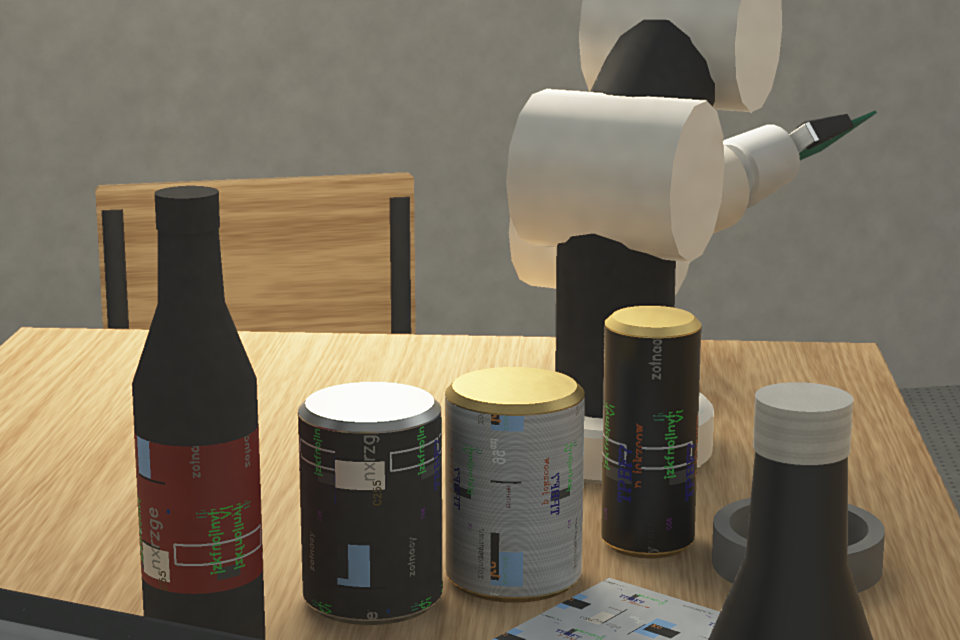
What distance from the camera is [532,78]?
13.345 ft

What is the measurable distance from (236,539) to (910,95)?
3571 mm

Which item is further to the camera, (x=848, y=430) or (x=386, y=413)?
(x=386, y=413)

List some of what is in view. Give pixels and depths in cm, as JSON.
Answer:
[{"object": "can", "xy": [514, 483], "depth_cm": 98.0}]

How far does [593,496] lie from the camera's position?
1.154 m

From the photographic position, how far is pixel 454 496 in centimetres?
100.1

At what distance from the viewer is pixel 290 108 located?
3.973m

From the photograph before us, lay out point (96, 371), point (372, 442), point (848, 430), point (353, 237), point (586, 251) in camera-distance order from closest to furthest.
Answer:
point (848, 430), point (372, 442), point (586, 251), point (96, 371), point (353, 237)

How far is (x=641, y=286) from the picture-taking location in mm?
1167

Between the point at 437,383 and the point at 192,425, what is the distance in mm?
496

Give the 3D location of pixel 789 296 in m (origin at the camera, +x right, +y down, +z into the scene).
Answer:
(0.706, -0.054, 4.329)

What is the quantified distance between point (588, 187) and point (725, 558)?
9.70 inches

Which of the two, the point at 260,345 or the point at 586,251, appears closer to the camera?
the point at 586,251

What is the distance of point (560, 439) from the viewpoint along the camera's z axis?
0.982 meters

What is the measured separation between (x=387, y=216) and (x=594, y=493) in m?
1.431

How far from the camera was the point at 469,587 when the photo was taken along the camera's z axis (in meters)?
1.005

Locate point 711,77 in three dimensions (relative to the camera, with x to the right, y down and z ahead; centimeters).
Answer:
(14.8, -15.5, 121.1)

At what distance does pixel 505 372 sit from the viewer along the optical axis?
1026mm
